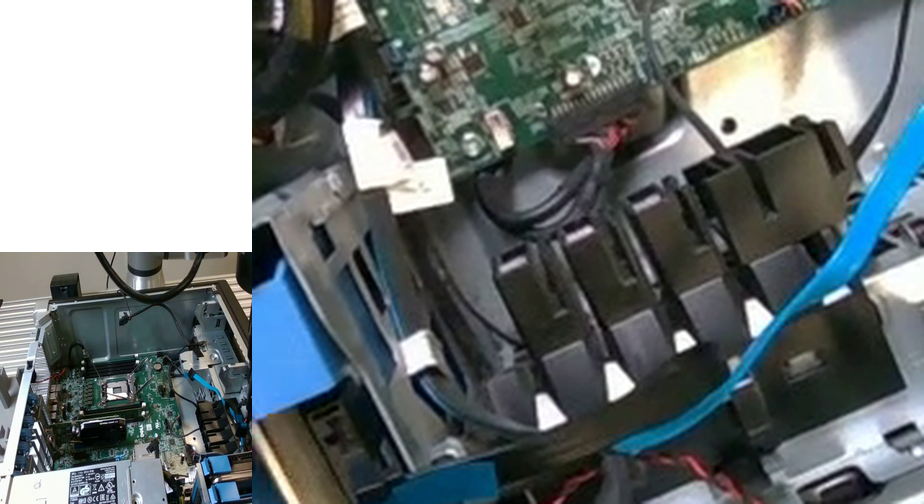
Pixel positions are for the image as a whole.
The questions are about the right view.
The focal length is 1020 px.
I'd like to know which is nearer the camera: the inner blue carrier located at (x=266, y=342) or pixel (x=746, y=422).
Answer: It looks like the inner blue carrier located at (x=266, y=342) is nearer.
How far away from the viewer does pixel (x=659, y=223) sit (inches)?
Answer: The depth is 10.9 inches.
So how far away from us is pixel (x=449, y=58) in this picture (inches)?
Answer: 13.2 inches, roughly.
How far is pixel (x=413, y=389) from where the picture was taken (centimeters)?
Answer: About 26.7 centimeters.
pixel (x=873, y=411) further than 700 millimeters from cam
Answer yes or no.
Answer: No.
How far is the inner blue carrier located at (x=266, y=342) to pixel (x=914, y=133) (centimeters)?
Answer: Just about 15.2 centimeters.
